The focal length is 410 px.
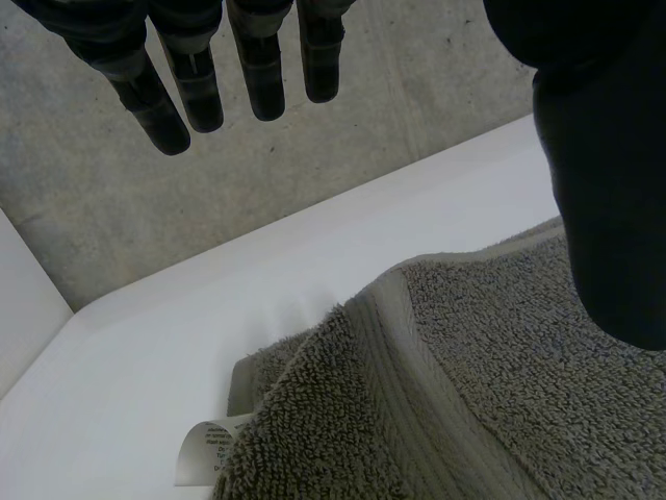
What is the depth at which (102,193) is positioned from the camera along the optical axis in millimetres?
558

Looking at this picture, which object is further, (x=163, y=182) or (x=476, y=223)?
(x=163, y=182)

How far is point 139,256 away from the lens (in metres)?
0.594

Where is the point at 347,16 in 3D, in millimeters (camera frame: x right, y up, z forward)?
(18, 331, 566)

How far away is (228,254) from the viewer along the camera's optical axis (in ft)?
1.825

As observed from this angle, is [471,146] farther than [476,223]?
Yes

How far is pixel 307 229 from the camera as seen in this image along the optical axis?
1.737 feet

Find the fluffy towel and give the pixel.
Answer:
[468, 417]

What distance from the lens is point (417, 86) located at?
2.026 ft

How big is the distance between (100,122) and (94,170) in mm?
64

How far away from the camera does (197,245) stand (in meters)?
0.608

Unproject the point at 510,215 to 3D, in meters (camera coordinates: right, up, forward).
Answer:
(0.159, 0.035, 0.368)

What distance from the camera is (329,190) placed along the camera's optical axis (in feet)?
2.069

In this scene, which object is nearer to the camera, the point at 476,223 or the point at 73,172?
the point at 476,223

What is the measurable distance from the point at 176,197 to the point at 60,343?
234 millimetres

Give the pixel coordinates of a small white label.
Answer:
(203, 448)

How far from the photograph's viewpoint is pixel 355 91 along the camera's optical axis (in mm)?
598

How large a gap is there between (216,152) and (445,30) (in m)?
0.383

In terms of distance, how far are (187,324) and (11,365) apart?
0.664 ft
